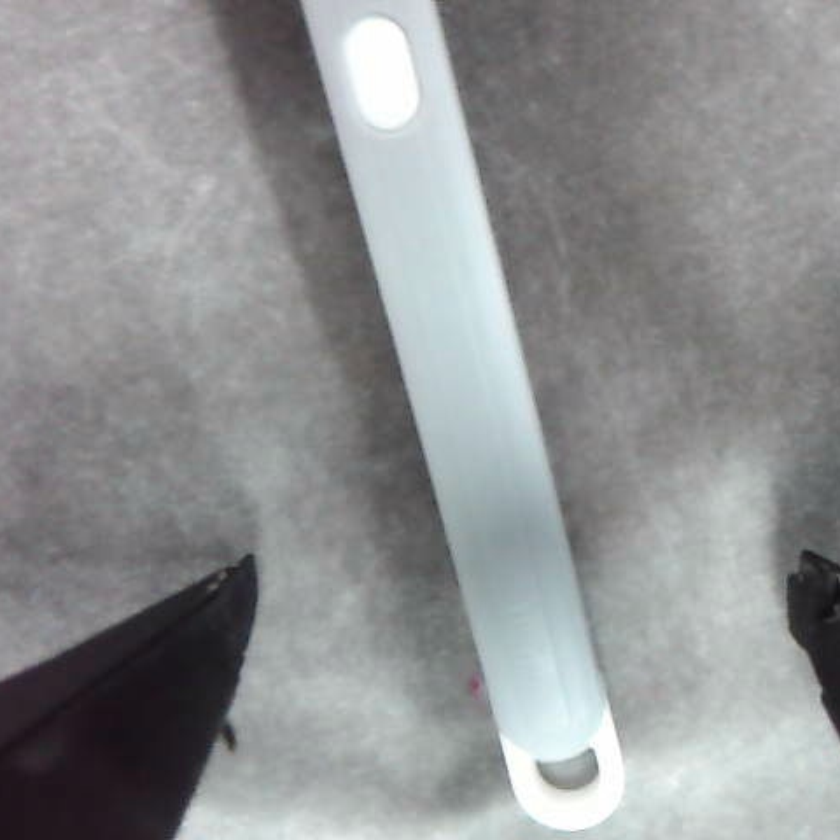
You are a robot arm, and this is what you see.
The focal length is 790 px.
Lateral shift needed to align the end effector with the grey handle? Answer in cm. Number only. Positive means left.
1
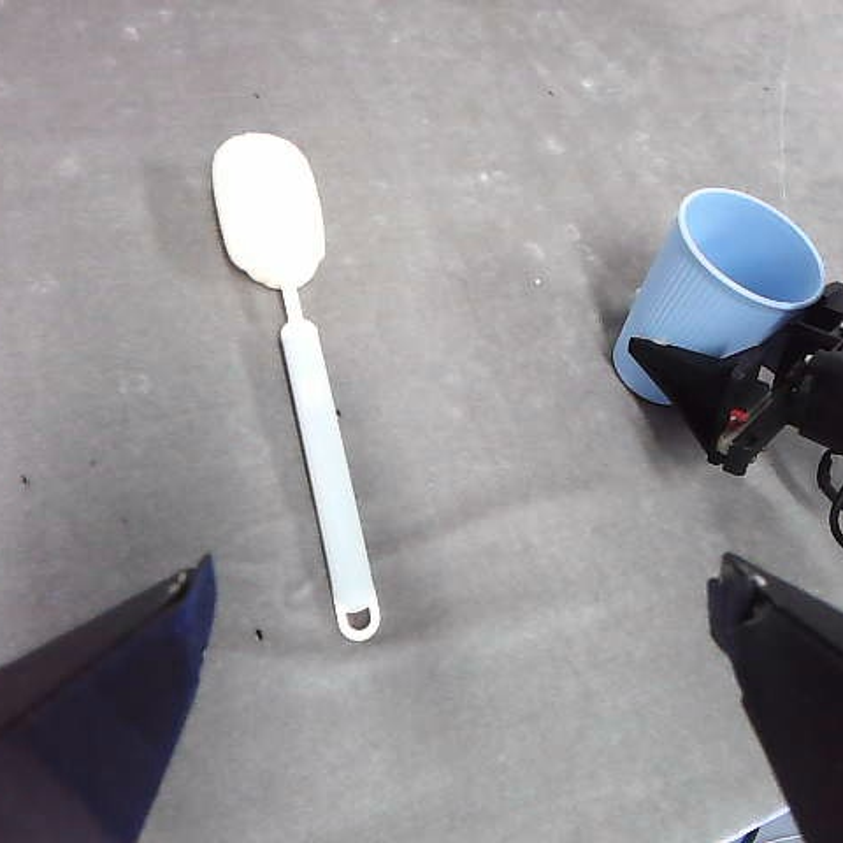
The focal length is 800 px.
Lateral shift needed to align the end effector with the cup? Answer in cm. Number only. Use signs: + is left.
-12
